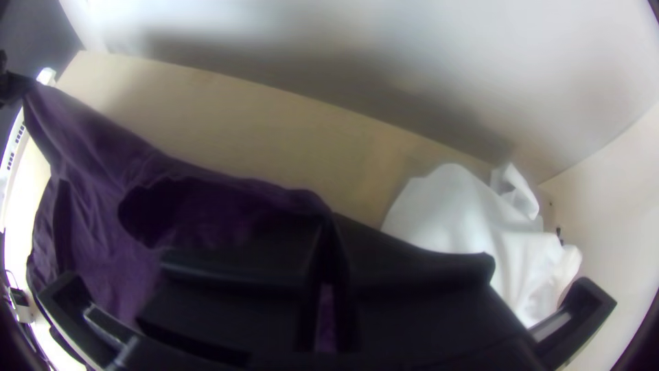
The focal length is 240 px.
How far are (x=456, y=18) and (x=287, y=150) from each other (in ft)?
0.769

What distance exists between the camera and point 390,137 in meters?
0.276

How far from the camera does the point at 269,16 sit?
0.802ft

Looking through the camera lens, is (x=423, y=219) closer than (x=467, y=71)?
Yes

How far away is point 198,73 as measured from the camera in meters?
0.293

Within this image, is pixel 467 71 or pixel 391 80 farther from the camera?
pixel 391 80

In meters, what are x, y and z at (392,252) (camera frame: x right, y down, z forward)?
(0.015, 0.023, 0.052)

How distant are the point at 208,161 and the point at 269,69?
17.1 cm

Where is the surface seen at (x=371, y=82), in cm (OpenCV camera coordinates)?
(5.7, -10.2, 30.9)

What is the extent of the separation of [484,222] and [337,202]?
0.148 m

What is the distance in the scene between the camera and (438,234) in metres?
0.177

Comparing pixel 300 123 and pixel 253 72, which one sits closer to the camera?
pixel 300 123

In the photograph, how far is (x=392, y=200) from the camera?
24.5 centimetres

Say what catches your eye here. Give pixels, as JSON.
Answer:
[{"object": "shirt", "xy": [103, 158]}]

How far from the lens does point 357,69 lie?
11.61 inches

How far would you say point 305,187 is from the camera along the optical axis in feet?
0.797

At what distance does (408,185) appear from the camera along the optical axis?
23.6 centimetres

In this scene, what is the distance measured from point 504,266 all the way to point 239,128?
0.322 meters
